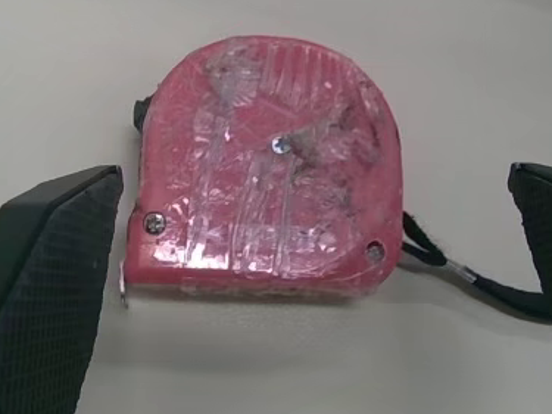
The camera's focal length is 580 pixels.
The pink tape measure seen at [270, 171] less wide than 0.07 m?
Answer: Yes.
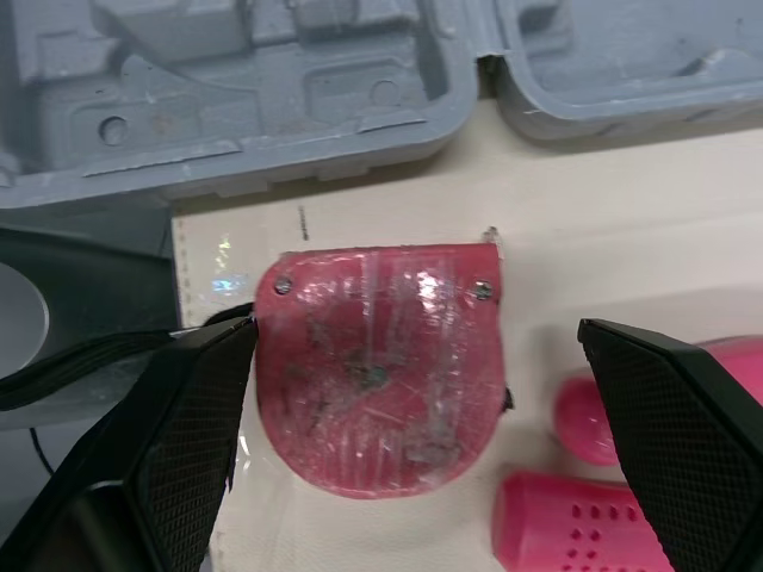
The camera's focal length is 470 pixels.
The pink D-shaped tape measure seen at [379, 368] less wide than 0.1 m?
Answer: Yes.
